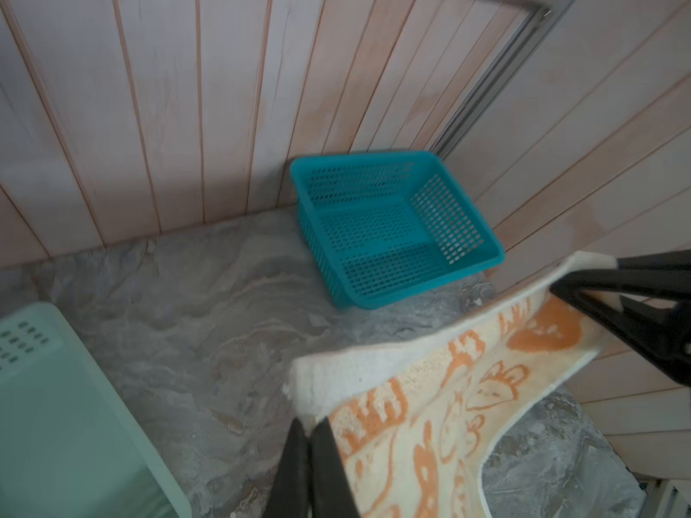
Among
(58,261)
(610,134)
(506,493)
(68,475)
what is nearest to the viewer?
(68,475)

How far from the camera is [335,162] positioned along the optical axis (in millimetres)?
511

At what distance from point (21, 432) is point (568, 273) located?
0.51m

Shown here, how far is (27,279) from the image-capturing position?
32.1cm

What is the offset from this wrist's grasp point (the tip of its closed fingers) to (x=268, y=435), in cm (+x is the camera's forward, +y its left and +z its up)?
(26.4, 8.7, -15.8)

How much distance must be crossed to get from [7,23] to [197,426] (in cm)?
39.1

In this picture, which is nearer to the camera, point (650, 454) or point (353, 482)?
point (353, 482)

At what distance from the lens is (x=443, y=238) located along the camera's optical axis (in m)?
0.65

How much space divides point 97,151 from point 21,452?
30.6 centimetres

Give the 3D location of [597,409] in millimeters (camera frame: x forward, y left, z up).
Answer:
(657, -508, -288)

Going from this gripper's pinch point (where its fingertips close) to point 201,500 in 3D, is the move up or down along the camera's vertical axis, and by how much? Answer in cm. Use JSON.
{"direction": "down", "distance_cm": 19.7}

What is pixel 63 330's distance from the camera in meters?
0.25

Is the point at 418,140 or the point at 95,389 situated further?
the point at 418,140

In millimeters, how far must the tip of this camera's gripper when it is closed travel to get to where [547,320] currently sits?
200

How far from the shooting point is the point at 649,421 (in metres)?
0.60

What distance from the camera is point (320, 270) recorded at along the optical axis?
0.50 m

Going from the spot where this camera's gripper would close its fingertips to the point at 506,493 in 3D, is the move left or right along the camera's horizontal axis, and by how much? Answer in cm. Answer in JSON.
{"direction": "right", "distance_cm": 24.9}

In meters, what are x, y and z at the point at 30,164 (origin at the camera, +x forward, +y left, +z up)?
(0.262, 0.326, 0.092)

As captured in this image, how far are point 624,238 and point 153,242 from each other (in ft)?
2.58

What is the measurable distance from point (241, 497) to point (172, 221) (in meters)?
0.37

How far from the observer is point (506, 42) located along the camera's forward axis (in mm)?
580

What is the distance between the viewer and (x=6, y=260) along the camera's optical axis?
12.33 inches

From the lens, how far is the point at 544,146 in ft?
2.00

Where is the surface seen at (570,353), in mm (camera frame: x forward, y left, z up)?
(222, -154, -62)

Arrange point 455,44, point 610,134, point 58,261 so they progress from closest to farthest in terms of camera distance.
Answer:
point 58,261, point 455,44, point 610,134

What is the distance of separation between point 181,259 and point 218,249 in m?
0.06

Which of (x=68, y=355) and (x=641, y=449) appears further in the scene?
(x=641, y=449)
